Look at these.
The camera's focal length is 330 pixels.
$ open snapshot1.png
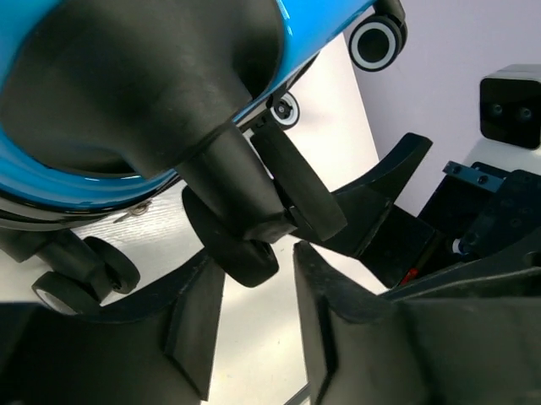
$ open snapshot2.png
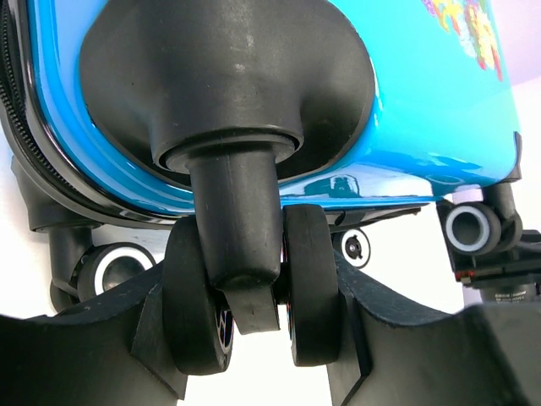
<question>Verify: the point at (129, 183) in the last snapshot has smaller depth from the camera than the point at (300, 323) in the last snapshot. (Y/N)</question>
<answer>N</answer>
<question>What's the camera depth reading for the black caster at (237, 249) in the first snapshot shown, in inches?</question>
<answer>4.9 inches</answer>
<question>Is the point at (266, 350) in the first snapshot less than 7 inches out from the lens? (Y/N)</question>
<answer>N</answer>
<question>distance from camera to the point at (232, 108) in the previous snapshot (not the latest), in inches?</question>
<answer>4.1 inches</answer>
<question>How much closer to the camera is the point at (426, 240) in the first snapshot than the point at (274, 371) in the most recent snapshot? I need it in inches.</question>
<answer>5.6 inches</answer>
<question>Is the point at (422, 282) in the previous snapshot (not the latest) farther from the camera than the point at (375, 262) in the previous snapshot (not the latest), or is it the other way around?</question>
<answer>the point at (375, 262) in the previous snapshot (not the latest)</answer>
